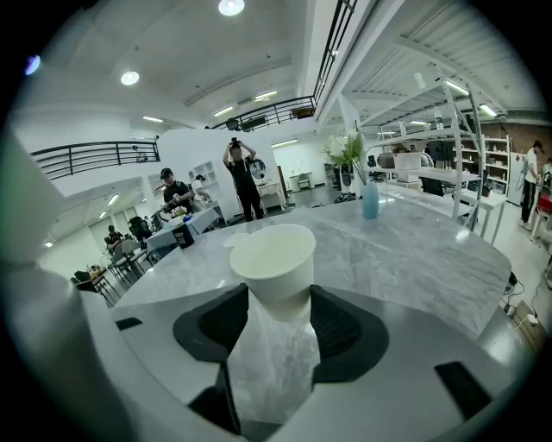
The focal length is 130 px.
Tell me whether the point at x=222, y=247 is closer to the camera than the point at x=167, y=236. Yes
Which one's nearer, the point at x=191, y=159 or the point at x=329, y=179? point at x=191, y=159
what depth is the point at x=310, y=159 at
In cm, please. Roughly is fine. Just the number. 500
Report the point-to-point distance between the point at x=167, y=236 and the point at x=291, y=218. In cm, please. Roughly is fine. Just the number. 139
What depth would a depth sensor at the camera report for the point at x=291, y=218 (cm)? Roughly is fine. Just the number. 58
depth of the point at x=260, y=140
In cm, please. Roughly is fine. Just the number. 324
